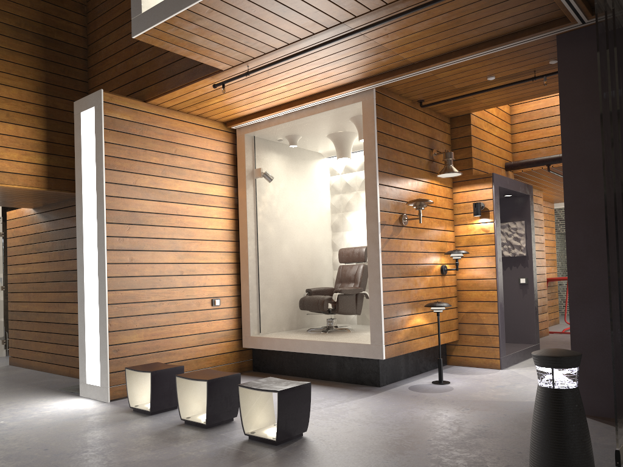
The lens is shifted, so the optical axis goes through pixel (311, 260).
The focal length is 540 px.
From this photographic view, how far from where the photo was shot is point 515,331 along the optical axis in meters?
7.45

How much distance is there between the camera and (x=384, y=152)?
5.47 meters

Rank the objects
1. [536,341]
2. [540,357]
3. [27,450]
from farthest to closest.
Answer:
[536,341] → [27,450] → [540,357]

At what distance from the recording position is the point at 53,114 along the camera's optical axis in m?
6.14

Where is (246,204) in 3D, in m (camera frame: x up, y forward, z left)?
(0.68, 6.53, 0.78)

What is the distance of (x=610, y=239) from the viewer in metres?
3.15

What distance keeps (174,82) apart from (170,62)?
0.73 ft

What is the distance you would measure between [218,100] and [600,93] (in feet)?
12.4

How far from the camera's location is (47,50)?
20.1ft

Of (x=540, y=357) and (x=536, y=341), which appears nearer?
(x=540, y=357)

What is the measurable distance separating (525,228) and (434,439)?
449cm

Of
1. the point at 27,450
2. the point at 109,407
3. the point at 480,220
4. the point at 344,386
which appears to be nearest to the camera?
the point at 27,450

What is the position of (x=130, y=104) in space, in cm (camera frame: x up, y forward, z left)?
(161, 557, 187)

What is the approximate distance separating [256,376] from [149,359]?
1347 millimetres

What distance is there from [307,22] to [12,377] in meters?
5.72

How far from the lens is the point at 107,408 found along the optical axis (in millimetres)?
4988

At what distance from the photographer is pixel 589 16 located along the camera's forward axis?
13.0ft

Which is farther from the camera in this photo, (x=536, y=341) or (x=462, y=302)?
(x=536, y=341)

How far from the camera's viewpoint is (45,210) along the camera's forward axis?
283 inches

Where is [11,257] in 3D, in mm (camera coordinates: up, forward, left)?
(43, 7880, 4382)

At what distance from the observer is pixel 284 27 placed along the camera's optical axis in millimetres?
4102

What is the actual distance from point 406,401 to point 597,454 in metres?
1.81
